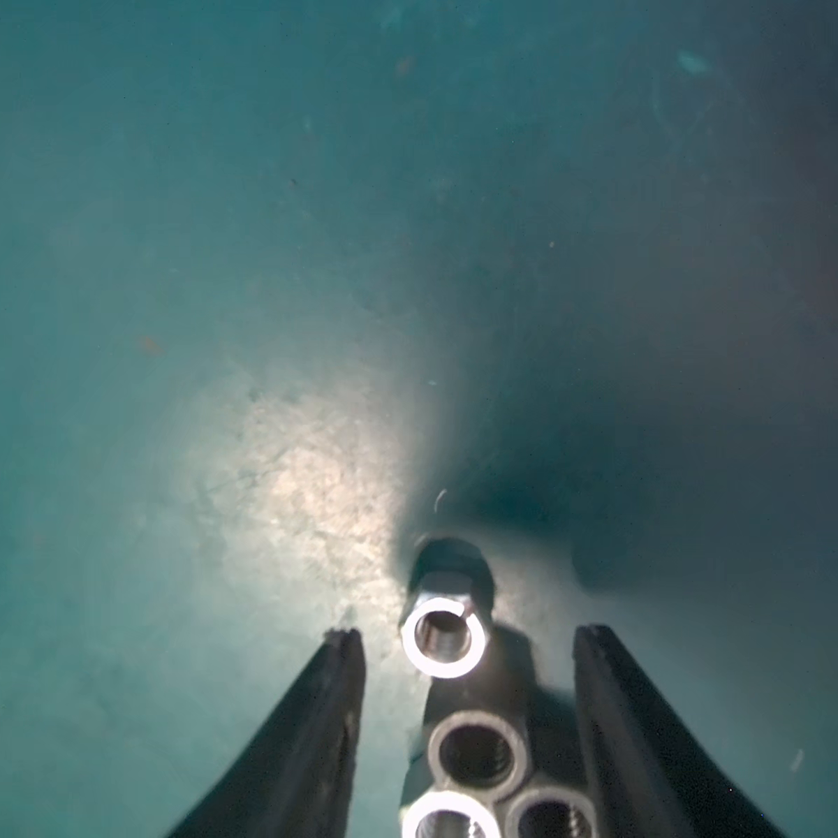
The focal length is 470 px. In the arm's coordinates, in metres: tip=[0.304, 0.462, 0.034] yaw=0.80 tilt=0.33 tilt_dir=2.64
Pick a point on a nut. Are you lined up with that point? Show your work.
Nut: pixel (447, 633)
Spot straight below the gripper: (462, 649)
Gap right in the image ≈ -0.004 m
Gap up in the image ≈ 0.000 m
Image right, in the arm's axes = (cos(yaw), sin(yaw)) = (cos(0.80), sin(0.80)) = (0.697, 0.717)
Image up, in the arm's axes = (-sin(yaw), cos(yaw)) = (-0.717, 0.697)
Move = gap right × image right + gap up × image up = -0.004 × (0.697, 0.717) + 0.000 × (-0.717, 0.697) = (-0.003, -0.003) m
Target = tip + move = (0.304, 0.462) + (-0.003, -0.003) = (0.301, 0.459) m
Length of the move = √((-0.003)² + (-0.003)²) = 0.004 m
Lined up (within 0.02 m)? 0.004 < 0.02, so yes
